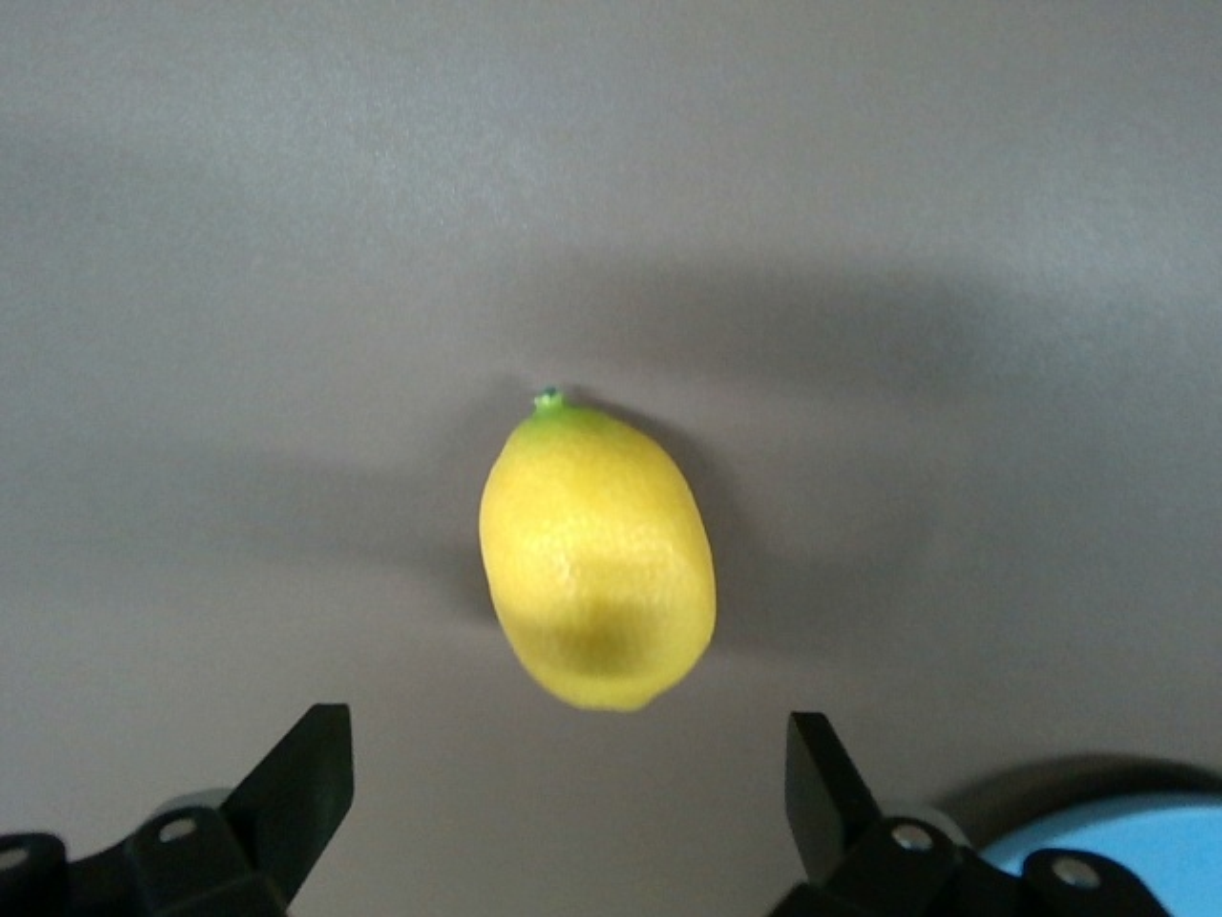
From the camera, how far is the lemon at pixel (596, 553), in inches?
Around 7.1 inches.
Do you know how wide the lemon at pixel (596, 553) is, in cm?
That'd be about 5.8 centimeters.
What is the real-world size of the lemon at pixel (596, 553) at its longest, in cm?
Probably 9.0 centimeters.
